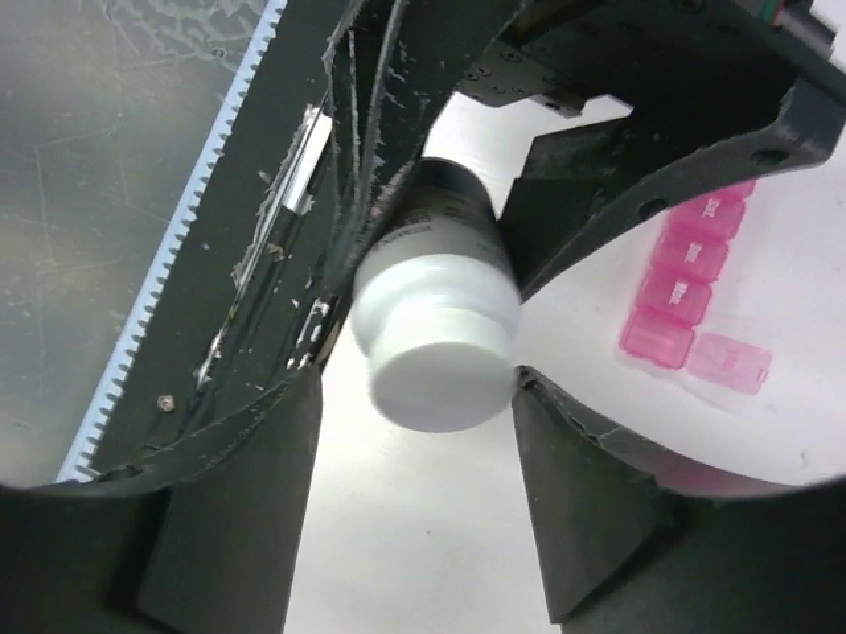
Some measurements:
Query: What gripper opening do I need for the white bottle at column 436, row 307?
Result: 1.9 in
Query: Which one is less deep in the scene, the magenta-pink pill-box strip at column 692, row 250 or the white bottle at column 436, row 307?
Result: the white bottle
